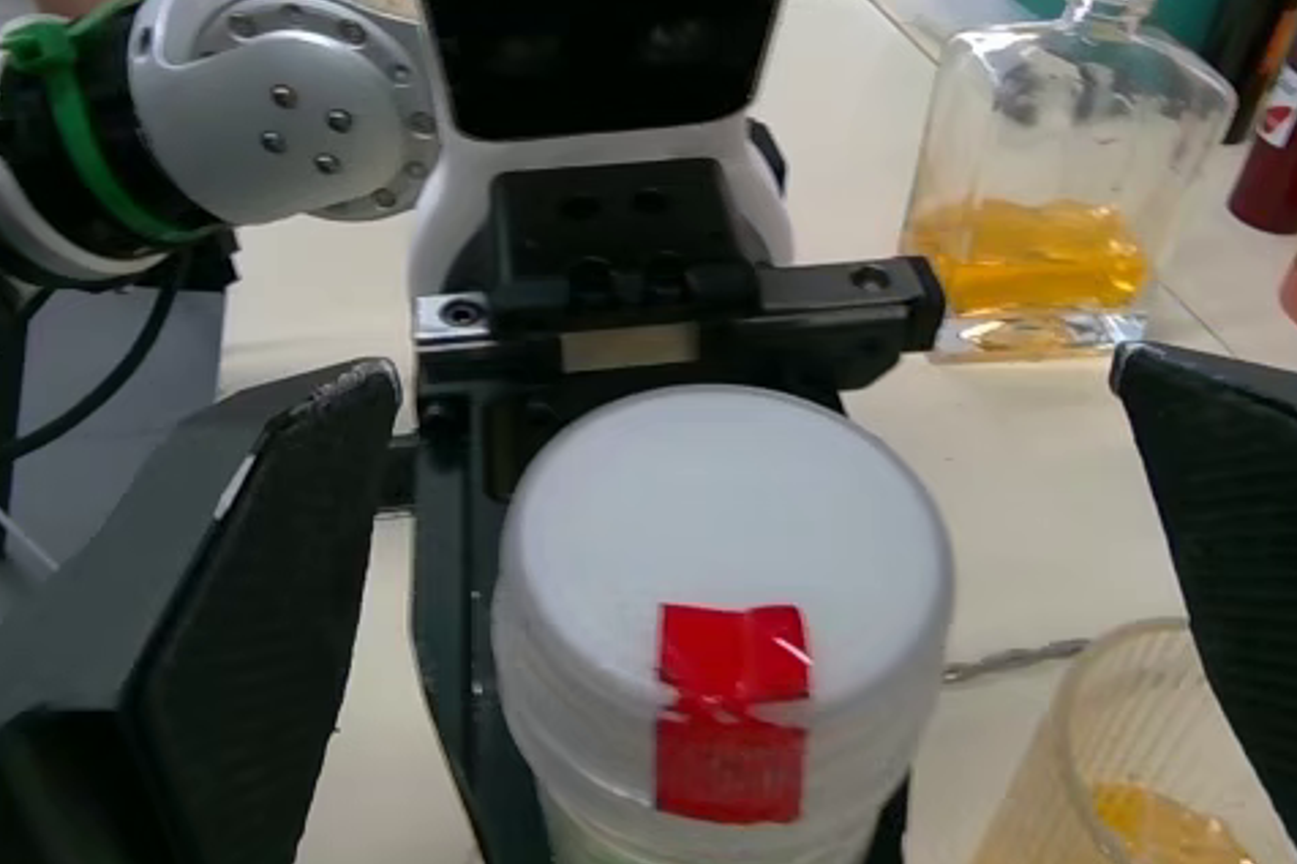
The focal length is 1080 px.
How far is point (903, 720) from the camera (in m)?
0.08
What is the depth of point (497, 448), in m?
0.14
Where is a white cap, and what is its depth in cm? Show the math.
Location: (701, 497)
Edge pixels: (689, 859), (749, 391)
Size in pixels = √((749 - 689)² + (859 - 391)²) = 472 px
Actual size ≈ 3.9 cm
Depth = focal length · actual size / size in pixels = 1080 · 3.9 / 472 = 8.9 cm
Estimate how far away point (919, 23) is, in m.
0.69
